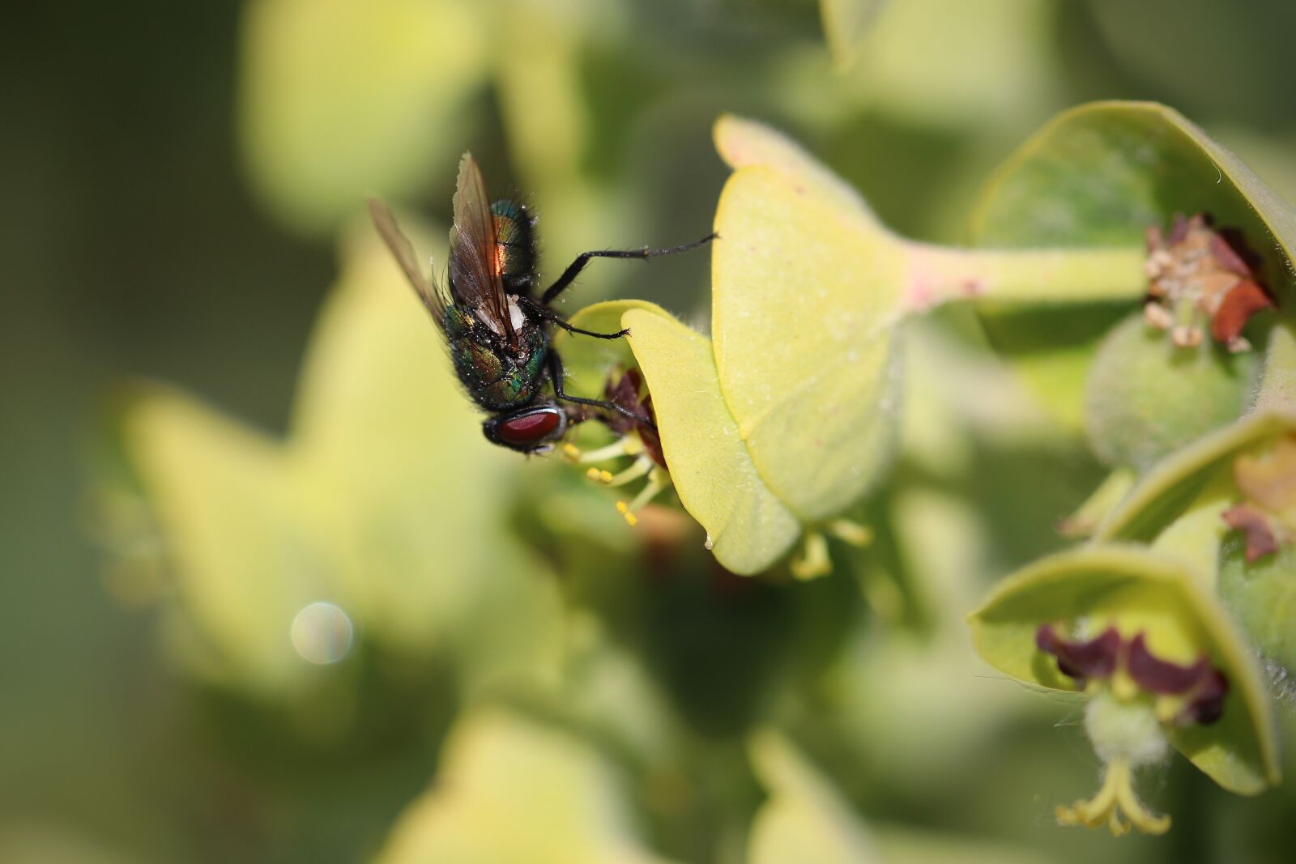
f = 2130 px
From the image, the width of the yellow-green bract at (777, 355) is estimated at 1.3 cm.
